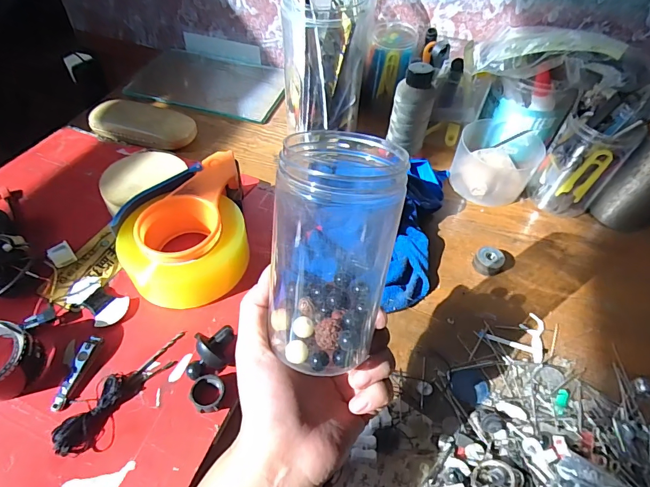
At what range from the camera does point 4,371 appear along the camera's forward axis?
0.964ft

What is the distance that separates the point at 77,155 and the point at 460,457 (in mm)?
560

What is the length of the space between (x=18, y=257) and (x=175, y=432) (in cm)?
24.5

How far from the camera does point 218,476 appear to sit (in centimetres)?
21.2

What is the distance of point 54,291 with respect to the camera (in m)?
0.375

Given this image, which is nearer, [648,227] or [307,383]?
[307,383]

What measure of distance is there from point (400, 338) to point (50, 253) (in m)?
0.354

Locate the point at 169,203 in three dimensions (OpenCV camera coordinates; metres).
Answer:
(-0.157, -0.040, 0.393)

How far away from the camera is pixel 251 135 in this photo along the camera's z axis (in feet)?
1.933

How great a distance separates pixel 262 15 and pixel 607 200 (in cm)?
56.0

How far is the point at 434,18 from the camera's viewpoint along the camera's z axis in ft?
1.832

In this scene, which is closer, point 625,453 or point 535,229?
point 625,453

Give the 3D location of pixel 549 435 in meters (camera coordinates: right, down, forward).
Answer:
(0.177, 0.152, 0.324)

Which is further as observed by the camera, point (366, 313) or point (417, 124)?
point (417, 124)

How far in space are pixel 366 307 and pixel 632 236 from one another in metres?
0.420

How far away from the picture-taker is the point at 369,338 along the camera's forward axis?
23.8 cm

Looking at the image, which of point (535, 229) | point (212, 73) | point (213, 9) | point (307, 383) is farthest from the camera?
point (212, 73)

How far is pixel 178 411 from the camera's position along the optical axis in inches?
12.23

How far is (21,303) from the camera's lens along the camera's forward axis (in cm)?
38.9

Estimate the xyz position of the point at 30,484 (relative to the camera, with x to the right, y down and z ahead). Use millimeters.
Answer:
(-213, 174, 277)

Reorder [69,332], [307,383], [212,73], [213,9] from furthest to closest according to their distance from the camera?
[212,73]
[213,9]
[69,332]
[307,383]

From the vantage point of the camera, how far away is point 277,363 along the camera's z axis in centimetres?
22.0

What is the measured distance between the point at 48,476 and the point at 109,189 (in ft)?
0.899
